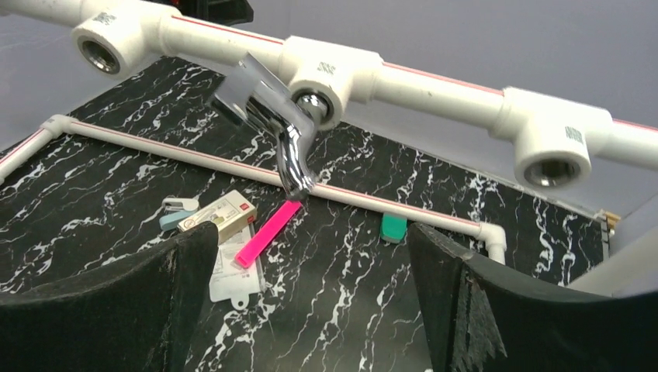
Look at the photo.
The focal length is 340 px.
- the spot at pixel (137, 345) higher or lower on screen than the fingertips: lower
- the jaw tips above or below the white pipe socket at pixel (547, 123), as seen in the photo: below
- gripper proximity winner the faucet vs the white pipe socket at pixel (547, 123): the faucet
